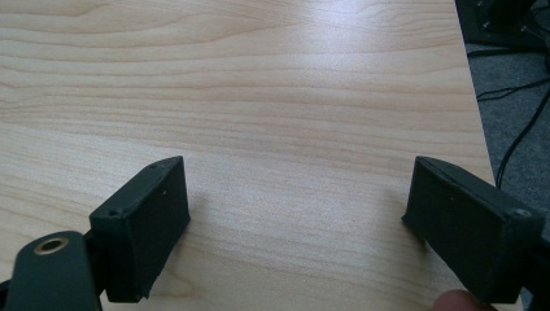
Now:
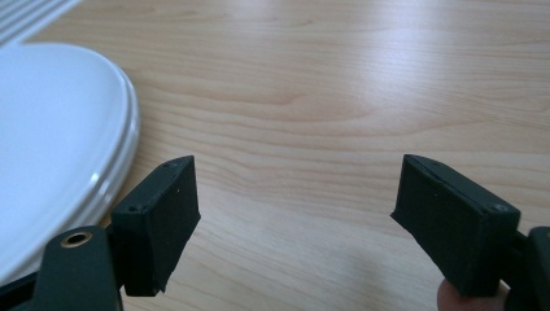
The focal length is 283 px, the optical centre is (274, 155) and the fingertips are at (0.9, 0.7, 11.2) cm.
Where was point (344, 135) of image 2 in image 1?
[140, 45]
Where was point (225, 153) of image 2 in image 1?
out of view
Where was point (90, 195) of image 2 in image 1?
out of view
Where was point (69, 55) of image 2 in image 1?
out of view
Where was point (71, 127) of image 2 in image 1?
out of view
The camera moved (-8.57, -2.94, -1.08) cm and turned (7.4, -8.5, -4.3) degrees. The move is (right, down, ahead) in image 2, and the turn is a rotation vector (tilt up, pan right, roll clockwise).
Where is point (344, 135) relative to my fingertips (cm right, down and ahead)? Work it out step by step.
Match in image 1: (140, 45)
Lens distortion: small
With the camera's turn undone = (140, 45) rotated by (-7.4, 8.5, 4.3) degrees = (199, 83)
Parallax in x = 199 - 344 = -145 px
Pixels from centre = 199 - 274 = -75 px
Depth = (focal length * move right - pixels from centre * move ahead) / parallax = (283 * (-8.57) - (-75) * (-1.08)) / (-145) = (-2425.31 - 81) / (-145) = -2506.31 / (-145) = 17.3 cm
Right of the camera = (x - centre x) * depth / focal length = (344 - 274) * 17.3 / 283 = 4.3 cm
Down from the camera = (y - centre y) * depth / focal length = (135 - 155) * 17.3 / 283 = -1.2 cm
Offset = (right, down, depth) - fingertips = (4.3, -1.2, 17.3) - (0.9, 0.7, 11.2) = (3.4, -1.9, 6.1) cm
Would the fingertips close on that exact spot? no
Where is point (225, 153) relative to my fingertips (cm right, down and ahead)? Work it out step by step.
Match in image 1: out of view, so can't triangulate
Depth ≈ 17.0 cm
Right of the camera = (x - centre x) * depth / focal length = (225 - 274) * 17.0 / 283 = -2.9 cm
Down from the camera = (y - centre y) * depth / focal length = (153 - 155) * 17.0 / 283 = -0.1 cm
Offset = (right, down, depth) - fingertips = (-2.9, -0.1, 17.0) - (0.9, 0.7, 11.2) = (-3.8, -0.8, 5.8) cm
Would the fingertips close on that exact spot? no
